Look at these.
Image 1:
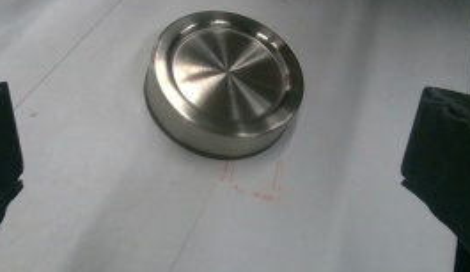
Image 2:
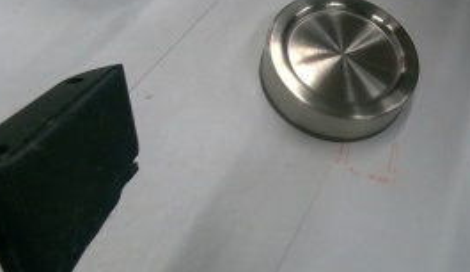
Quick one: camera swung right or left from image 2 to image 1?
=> Right.
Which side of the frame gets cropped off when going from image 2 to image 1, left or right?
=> Left.
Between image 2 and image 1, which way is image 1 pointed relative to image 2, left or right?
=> Right.
